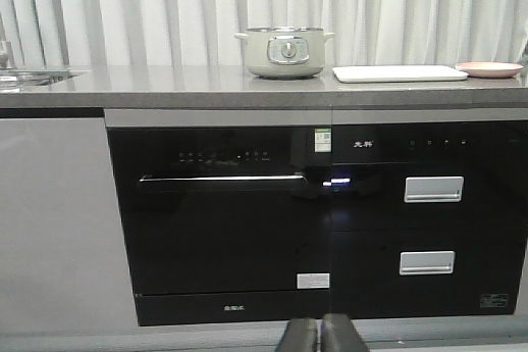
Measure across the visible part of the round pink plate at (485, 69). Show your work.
Physical span ≈ 17.4 cm
Endpoints: (458, 69), (520, 69)
Apparent span = 520 - 458 = 62 px
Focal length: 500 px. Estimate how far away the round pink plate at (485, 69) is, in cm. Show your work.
Depth = focal length * physical span / apparent span = 500 * 17.4 / 62 = 140.3 cm
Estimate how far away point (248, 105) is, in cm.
130.3
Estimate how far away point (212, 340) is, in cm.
161.1
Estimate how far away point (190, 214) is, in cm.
141.5
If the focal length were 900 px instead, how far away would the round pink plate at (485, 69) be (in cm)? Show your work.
Depth = focal length * physical span / apparent span = 900 * 17.4 / 62 = 252.6 cm
